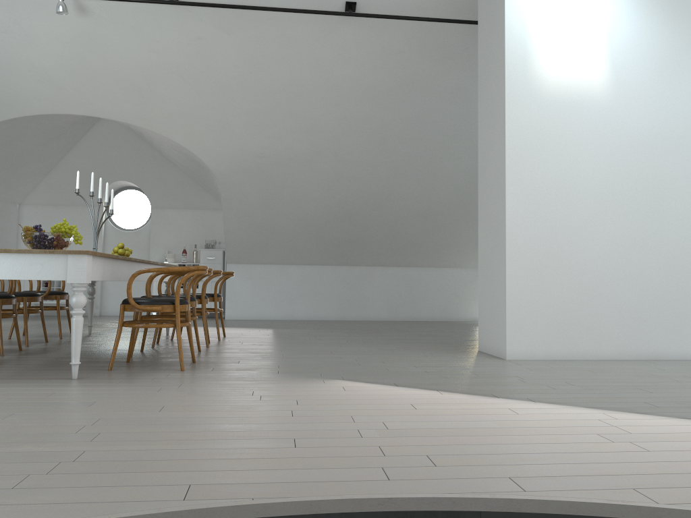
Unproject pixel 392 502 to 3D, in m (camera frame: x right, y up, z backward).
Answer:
(0.14, -0.76, -1.74)

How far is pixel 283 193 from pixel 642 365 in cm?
533

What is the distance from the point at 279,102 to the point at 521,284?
3917 mm

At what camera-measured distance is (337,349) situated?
557cm

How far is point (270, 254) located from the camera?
31.8ft

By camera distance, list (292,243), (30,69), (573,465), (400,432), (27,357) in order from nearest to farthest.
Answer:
(573,465), (400,432), (27,357), (30,69), (292,243)

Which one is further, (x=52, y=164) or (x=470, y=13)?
(x=52, y=164)

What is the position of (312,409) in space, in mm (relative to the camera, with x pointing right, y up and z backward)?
(-160, -824, -2921)

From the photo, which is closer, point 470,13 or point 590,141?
point 590,141

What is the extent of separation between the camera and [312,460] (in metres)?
2.09

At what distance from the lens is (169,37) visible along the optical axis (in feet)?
21.9

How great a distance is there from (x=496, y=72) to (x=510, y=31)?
1.20 feet

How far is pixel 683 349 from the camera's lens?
17.0 ft

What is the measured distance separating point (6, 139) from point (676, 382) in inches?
326

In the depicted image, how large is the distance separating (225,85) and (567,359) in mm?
4881

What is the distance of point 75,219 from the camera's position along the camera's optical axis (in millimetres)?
10272

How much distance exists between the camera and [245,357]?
16.0 ft

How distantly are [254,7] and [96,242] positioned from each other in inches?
116

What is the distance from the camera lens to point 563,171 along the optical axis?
5.17 meters

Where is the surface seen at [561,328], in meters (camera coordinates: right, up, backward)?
(1.83, -0.74, -5.07)

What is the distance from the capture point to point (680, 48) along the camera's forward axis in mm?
5378

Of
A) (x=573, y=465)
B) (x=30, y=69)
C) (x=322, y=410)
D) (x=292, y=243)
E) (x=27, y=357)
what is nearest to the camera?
(x=573, y=465)
